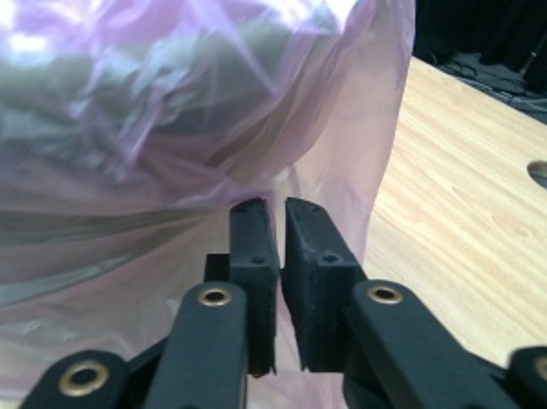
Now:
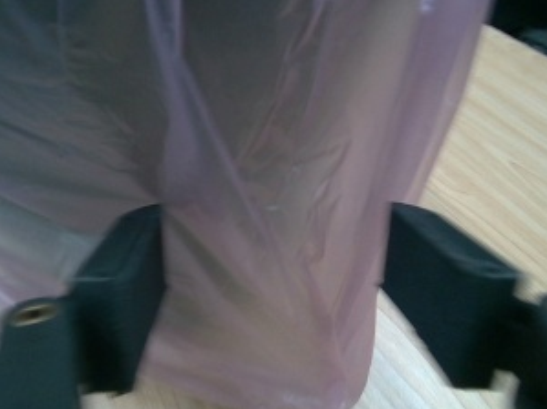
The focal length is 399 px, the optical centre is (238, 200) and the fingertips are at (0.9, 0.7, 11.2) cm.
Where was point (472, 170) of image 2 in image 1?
[421, 198]
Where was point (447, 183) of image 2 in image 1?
[399, 212]
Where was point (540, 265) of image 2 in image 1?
[487, 283]
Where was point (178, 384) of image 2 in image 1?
out of view
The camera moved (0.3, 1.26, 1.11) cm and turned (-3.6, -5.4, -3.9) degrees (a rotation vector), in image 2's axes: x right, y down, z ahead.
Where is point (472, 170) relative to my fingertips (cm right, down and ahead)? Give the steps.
Match in image 1: (421, 198)
Lens distortion: small
Corrected for the turn = (421, 198) rotated by (3.6, 5.4, 3.9) degrees = (470, 187)
Disparity in y = 187 - 170 = 17 px
Pixels from centre = 187 - 200 = -13 px
Depth = (focal length · move down - pixels from centre · move ahead) / disparity = (399 · 1.26 - (-13) · 1.11) / 17 = (502.74 - (-14.43)) / 17 = 517.17 / 17 = 30.4 cm
Right of the camera ≈ 18.0 cm
Down from the camera ≈ -2.3 cm
Offset = (right, down, depth) - fingertips = (18.0, -2.3, 30.4) - (0.9, 0.7, 11.2) = (17.1, -3.0, 19.2) cm
Would the fingertips close on that exact spot? no
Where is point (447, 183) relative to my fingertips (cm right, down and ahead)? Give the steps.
Match in image 1: (399, 212)
Lens distortion: small
Corrected for the turn = (399, 212) rotated by (3.6, 5.4, 3.9) degrees = (444, 200)
Disparity in y = 200 - 183 = 17 px
Pixels from centre = 200 - 200 = 0 px
Depth = (focal length · move down - pixels from centre · move ahead) / disparity = (399 · 1.26 - 0 · 1.11) / 17 = (502.74 - 0) / 17 = 502.74 / 17 = 29.6 cm
Right of the camera = (x - centre x) · depth / focal length = (447 - 238) · 29.6 / 399 = 15.5 cm
Down from the camera = (y - centre y) · depth / focal length = (183 - 200) · 29.6 / 399 = -1.3 cm
Offset = (right, down, depth) - fingertips = (15.5, -1.3, 29.6) - (0.9, 0.7, 11.2) = (14.6, -2.0, 18.4) cm
Would the fingertips close on that exact spot? no
